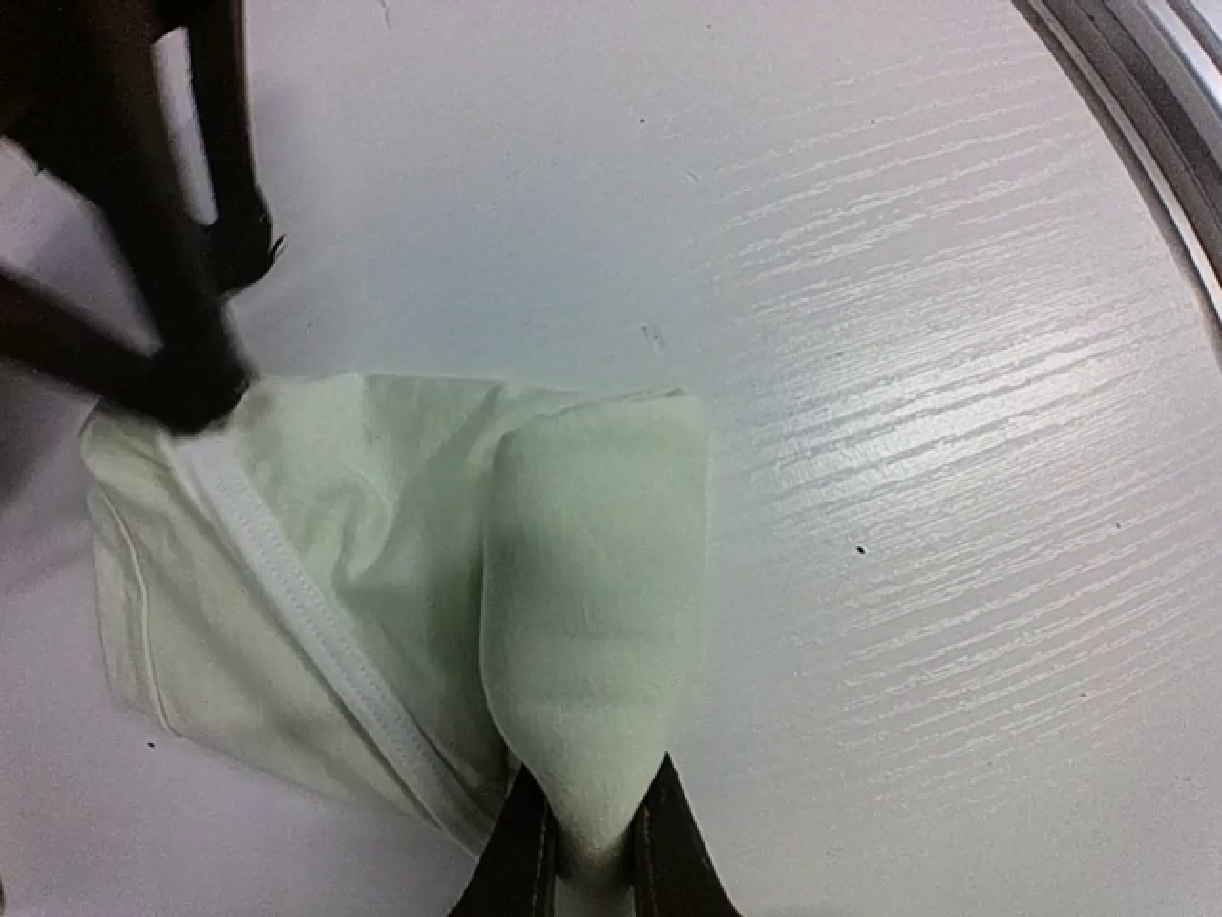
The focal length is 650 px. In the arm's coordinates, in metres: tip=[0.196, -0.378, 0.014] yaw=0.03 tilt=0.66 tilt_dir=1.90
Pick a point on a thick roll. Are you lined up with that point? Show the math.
Thick roll: at (592, 554)
Going straight down, the gripper lands at: (591, 782)
Gap right in the picture ≈ 0.002 m
Gap up in the picture ≈ 0.037 m
Picture right, in the arm's axes = (cos(yaw), sin(yaw)) = (cos(0.03), sin(0.03)) = (1.000, 0.030)
Picture up, in the arm's axes = (-sin(yaw), cos(yaw)) = (-0.030, 1.000)
Move = gap right × picture right + gap up × picture up = 0.002 × (1.000, 0.030) + 0.037 × (-0.030, 1.000) = (0.001, 0.037) m
Goal = tip + move = (0.196, -0.378) + (0.001, 0.037) = (0.197, -0.341) m
Length of the move = √(0.001² + 0.037²) = 0.037 m
Lined up (within 0.02 m)? 0.037 ≥ 0.02, so no
